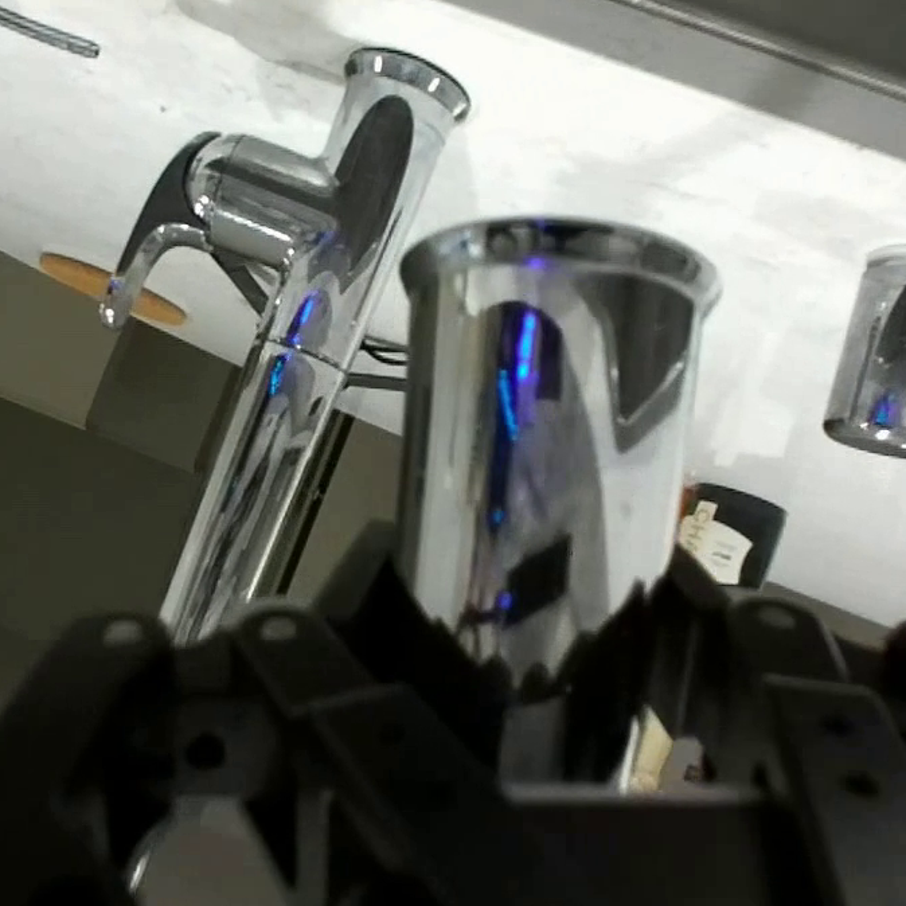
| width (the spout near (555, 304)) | 1.5 in |
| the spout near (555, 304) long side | 2.4 in |
